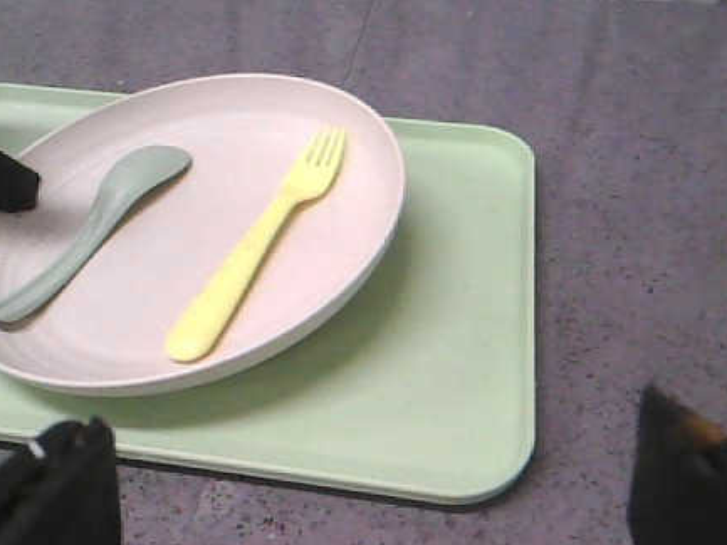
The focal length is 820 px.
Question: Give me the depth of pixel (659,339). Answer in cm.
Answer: Pixel (659,339) sits about 38.9 centimetres away.

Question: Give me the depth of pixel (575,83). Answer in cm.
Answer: Pixel (575,83) sits about 57.2 centimetres away.

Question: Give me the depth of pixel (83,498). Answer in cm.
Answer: Pixel (83,498) sits about 10.4 centimetres away.

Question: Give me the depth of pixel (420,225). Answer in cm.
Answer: Pixel (420,225) sits about 44.9 centimetres away.

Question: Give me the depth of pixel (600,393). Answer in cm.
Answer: Pixel (600,393) sits about 36.5 centimetres away.

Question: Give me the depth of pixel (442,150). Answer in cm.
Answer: Pixel (442,150) sits about 50.4 centimetres away.

